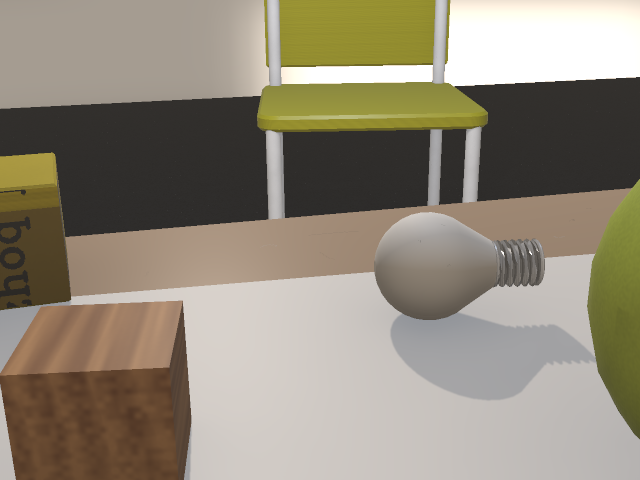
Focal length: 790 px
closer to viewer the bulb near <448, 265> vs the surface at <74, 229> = bulb near <448, 265>
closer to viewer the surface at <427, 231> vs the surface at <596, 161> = surface at <427, 231>
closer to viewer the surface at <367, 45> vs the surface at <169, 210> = surface at <367, 45>
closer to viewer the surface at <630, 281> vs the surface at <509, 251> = surface at <630, 281>
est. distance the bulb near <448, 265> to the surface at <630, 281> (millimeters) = 78
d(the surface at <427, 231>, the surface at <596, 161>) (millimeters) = 2991
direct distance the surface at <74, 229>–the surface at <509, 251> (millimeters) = 2211
